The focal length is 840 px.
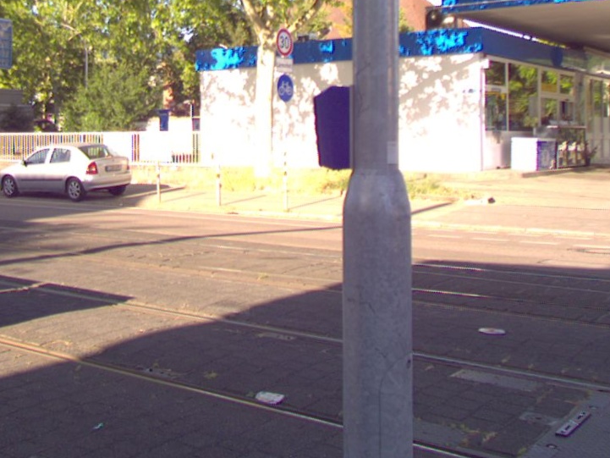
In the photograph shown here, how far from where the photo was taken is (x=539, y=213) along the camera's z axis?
1684 centimetres

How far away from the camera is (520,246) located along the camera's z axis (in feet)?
39.6

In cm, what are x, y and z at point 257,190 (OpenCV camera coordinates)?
(-120, -94, 2130)

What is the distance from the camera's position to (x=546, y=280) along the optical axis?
8526 mm

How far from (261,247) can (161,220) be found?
5200mm

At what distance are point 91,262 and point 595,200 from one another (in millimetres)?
12745

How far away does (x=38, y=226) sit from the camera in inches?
509

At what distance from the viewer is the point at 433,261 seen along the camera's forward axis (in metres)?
9.61

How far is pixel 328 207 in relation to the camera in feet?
60.7

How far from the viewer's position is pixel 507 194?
65.5ft

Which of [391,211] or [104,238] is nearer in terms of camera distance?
[104,238]

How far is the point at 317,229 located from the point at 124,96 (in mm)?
19833

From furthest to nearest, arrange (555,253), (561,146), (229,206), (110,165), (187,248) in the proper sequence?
(561,146)
(110,165)
(229,206)
(555,253)
(187,248)

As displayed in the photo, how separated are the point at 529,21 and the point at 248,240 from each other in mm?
17704

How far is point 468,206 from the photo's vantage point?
18281mm

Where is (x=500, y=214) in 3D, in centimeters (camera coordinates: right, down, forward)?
(357, -31, 1684)

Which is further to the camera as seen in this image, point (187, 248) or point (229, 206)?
point (229, 206)

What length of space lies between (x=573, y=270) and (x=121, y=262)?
4643mm

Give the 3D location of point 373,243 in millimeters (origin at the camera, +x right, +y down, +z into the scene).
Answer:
(861, 170, 11681)

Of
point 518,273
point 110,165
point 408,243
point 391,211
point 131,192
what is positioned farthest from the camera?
point 131,192

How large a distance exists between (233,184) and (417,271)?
13183 mm

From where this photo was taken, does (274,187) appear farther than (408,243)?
Yes

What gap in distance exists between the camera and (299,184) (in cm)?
2075
